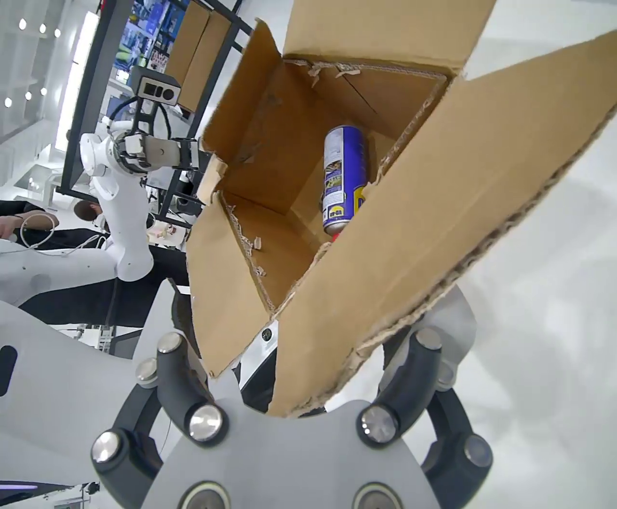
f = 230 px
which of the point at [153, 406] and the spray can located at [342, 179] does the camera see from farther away The spray can located at [342, 179] lies farther out.
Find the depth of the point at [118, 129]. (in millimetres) Its depth is about 366 millimetres.
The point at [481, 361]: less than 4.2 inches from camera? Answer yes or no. no
